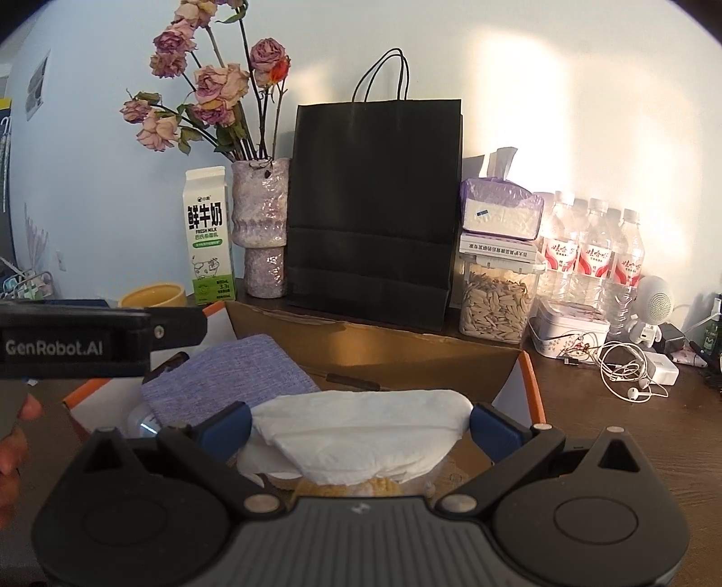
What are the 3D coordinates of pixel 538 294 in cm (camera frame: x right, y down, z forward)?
(26.3, -4.8, 45.3)

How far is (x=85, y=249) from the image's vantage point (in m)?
0.928

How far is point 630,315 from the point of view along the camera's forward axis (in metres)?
0.433

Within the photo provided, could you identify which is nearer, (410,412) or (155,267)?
(410,412)

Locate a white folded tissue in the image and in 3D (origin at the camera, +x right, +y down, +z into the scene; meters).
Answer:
(361, 434), at (0.000, 0.038, 0.116)

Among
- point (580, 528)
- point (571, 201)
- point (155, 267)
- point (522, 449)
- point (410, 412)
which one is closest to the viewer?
point (580, 528)

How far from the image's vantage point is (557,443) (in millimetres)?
74

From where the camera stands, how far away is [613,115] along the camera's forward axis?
1.125 feet

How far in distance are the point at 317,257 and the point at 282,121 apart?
287 millimetres

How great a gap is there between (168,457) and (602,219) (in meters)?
0.581

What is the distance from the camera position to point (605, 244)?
0.411 metres

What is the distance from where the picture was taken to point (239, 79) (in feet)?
1.154

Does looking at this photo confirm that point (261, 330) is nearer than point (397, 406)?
No

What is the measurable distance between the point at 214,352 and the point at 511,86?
1.812 feet

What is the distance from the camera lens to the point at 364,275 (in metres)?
0.487

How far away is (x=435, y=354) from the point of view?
309mm

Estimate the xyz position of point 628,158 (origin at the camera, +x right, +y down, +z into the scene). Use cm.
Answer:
(43.3, -27.3, 36.3)

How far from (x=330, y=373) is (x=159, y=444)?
279 mm
